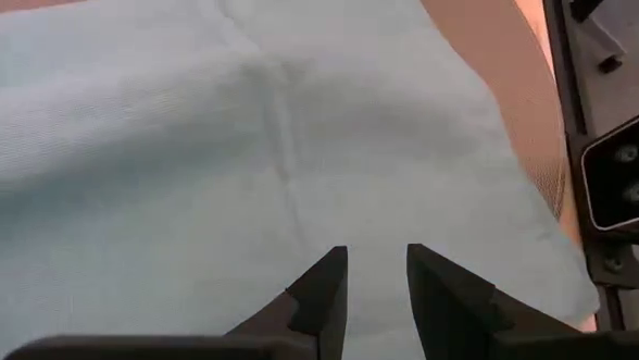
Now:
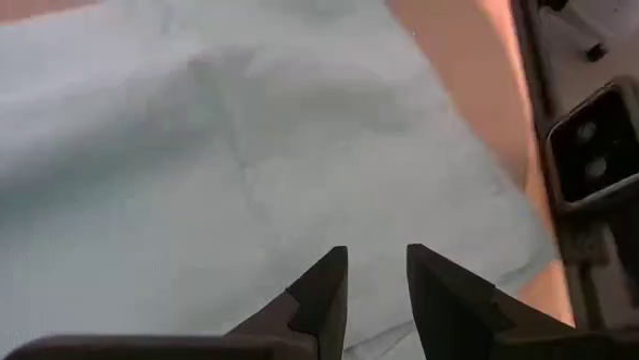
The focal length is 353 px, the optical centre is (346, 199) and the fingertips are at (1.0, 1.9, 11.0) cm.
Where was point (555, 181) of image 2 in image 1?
[587, 202]
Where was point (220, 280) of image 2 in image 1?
[245, 288]
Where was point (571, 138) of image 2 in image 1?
[606, 157]
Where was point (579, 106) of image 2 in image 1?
[619, 125]
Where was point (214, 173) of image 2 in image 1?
[256, 182]
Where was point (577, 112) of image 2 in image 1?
[616, 132]
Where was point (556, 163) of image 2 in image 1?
[590, 184]
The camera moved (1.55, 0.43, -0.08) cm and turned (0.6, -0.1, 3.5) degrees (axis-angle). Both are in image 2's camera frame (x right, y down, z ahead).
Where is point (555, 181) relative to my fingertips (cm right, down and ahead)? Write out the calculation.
Match in image 1: (587, 202)
Lens distortion: small
Corrected for the turn = (587, 202) rotated by (-0.6, 0.1, -3.5) degrees = (588, 191)
Shift in x = 588 − 555 = 33 px
Pixels from centre = 588 − 346 = 242 px
Depth = (focal length × move right − pixels from centre × move ahead) ÷ shift = (353 × 1.55 − 242 × (-0.08)) ÷ 33 = (547.15 − (-19.36)) ÷ 33 = 566.51 ÷ 33 = 17.2 cm
Right of the camera = (x − centre x) × depth ÷ focal length = (555 − 346) × 17.2 ÷ 353 = 10.2 cm
Down from the camera = (y − centre y) × depth ÷ focal length = (181 − 199) × 17.2 ÷ 353 = -0.9 cm
Offset = (right, down, depth) − fingertips = (10.2, -0.9, 17.2) − (1.0, 1.9, 11.0) = (9.2, -2.8, 6.2) cm
Between the fingers? no
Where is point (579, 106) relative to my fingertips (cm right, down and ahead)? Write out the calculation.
Match in image 1: (619, 125)
Lens distortion: small
Corrected for the turn = (619, 125) rotated by (-0.6, 0.1, -3.5) degrees = (614, 112)
Shift in x = 614 − 579 = 35 px
Pixels from centre = 614 − 346 = 268 px
Depth = (focal length × move right − pixels from centre × move ahead) ÷ shift = (353 × 1.55 − 268 × (-0.08)) ÷ 35 = (547.15 − (-21.44)) ÷ 35 = 568.59 ÷ 35 = 16.2 cm
Right of the camera ≈ 10.9 cm
Down from the camera ≈ -4.3 cm
Offset = (right, down, depth) − fingertips = (10.9, -4.3, 16.2) − (1.0, 1.9, 11.0) = (9.9, -6.2, 5.2) cm
Between the fingers? no
